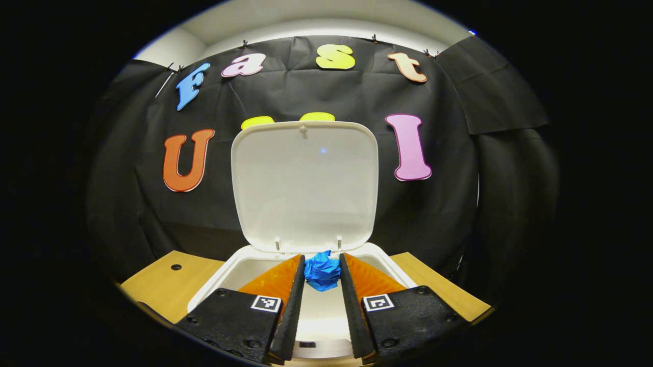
Query: For my depth test, please say which of the spot at pixel column 310, row 173 and the crumpled paper @ column 322, row 271 is the farther object.
A. the spot at pixel column 310, row 173 B. the crumpled paper @ column 322, row 271
Result: A
Query: Which is the far one, the spot at pixel column 376, row 307 or the spot at pixel column 406, row 123?
A. the spot at pixel column 376, row 307 B. the spot at pixel column 406, row 123
Result: B
Query: Distance of the spot at pixel column 406, row 123 relative to the crumpled paper @ column 322, row 271?
A. 70.0 cm B. 33.1 cm
Result: A
